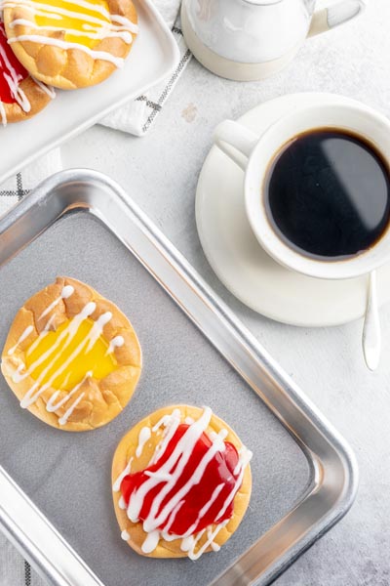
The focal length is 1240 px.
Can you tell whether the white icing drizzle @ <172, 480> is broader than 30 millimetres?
yes

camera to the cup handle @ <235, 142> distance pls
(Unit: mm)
Approximately 732 millimetres.

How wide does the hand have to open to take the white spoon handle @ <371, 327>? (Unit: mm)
It measures about 10 millimetres.

